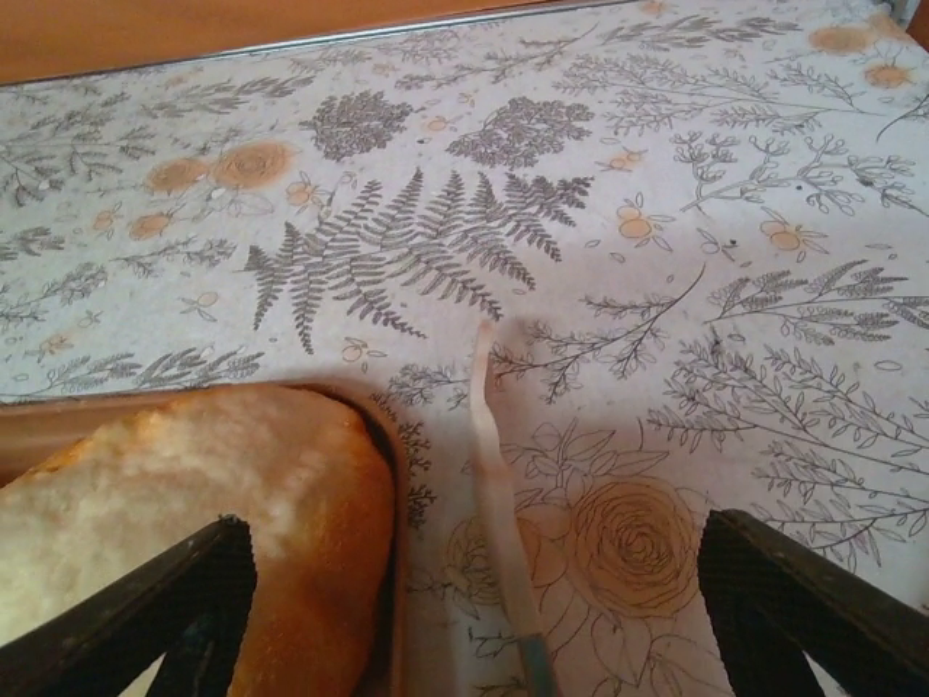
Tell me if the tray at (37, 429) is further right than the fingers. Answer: no
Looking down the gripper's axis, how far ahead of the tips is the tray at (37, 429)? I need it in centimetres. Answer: 9.3 centimetres
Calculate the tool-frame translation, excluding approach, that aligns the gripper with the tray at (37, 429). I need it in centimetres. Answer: 15.5 centimetres left, then 4.1 centimetres down
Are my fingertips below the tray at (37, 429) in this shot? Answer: yes
